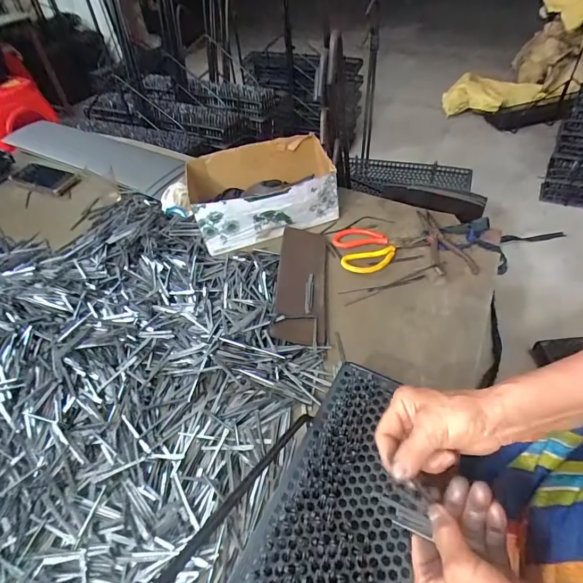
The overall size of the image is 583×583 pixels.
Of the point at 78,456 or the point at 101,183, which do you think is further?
the point at 101,183

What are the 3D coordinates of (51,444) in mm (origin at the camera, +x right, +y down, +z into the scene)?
(-310, 198, 488)

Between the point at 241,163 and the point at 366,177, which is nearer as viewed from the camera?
the point at 241,163

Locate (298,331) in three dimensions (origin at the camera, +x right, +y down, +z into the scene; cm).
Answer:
(1.1, 6.0, 57.3)

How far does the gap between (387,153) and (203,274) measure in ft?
5.145

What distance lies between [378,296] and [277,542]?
1.278ft

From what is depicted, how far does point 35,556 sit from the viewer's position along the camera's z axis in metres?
0.407

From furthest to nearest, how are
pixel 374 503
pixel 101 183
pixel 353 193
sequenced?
pixel 101 183 → pixel 353 193 → pixel 374 503

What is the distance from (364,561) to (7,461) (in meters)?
0.444

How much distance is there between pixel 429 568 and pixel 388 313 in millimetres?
365

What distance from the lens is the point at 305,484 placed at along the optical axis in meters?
0.381

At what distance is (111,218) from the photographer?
83.3 cm

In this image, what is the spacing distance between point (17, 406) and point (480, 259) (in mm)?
754

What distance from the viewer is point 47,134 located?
47.88 inches

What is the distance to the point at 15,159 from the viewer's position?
1094mm

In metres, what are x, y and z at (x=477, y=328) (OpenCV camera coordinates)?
(0.280, 0.055, 0.565)

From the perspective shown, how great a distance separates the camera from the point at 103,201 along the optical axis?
2.934 feet

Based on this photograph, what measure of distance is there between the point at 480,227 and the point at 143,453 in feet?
2.150

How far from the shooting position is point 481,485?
0.311 m

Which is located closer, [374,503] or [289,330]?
[374,503]

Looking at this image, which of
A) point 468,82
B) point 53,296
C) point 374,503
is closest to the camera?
point 374,503

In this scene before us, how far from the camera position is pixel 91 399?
53.8cm

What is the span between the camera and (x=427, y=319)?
1.933 feet
